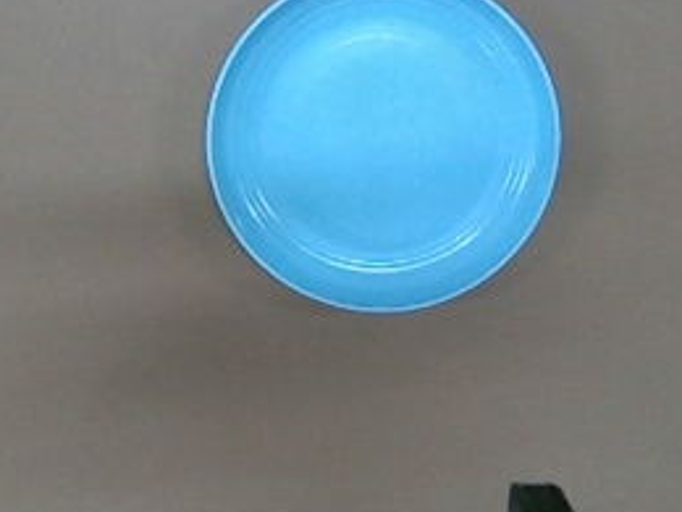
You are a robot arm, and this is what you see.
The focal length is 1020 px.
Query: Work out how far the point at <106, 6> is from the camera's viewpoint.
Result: approx. 22.2 in
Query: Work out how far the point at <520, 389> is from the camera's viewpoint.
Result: approx. 25.3 in
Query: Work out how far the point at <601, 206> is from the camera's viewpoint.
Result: approx. 24.0 in
